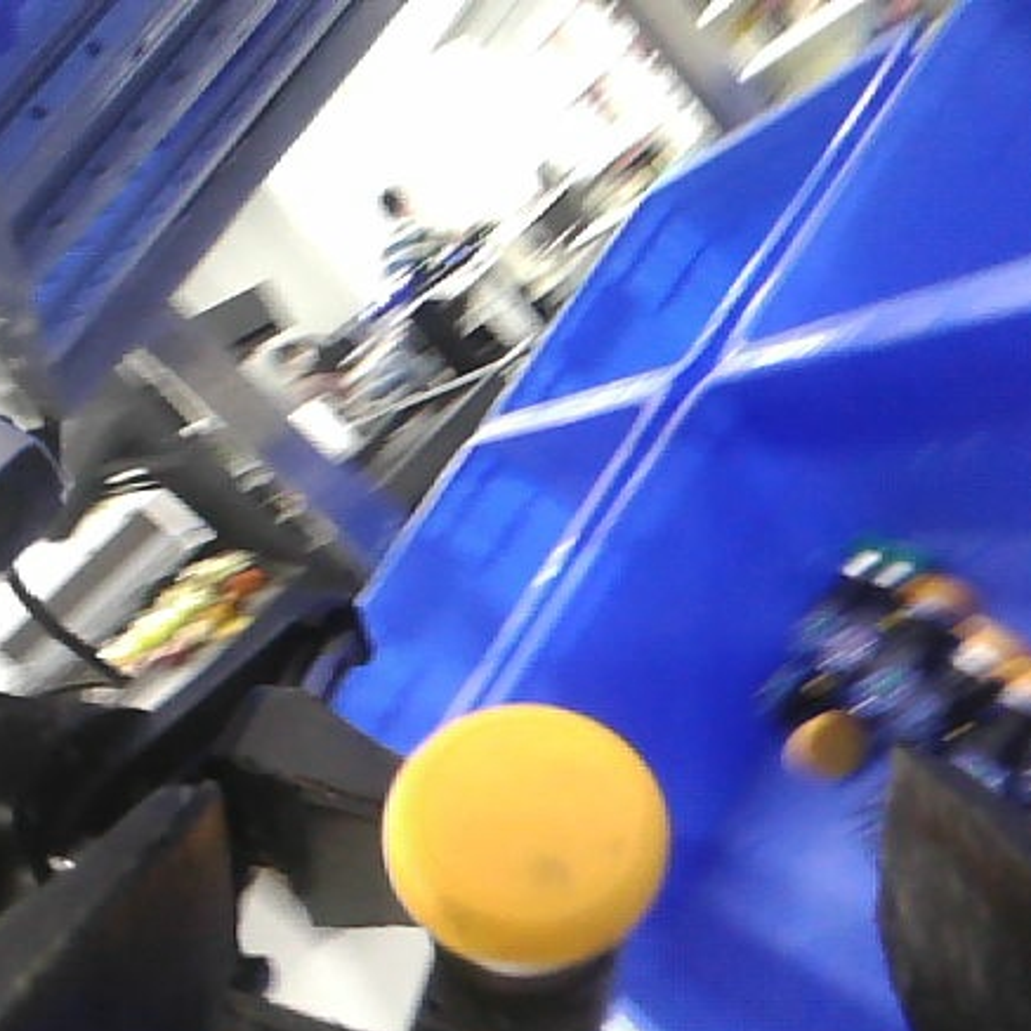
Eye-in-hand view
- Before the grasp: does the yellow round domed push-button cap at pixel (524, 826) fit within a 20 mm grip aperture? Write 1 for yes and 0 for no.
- 0
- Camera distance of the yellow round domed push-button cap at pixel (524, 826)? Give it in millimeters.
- Approximately 155 mm
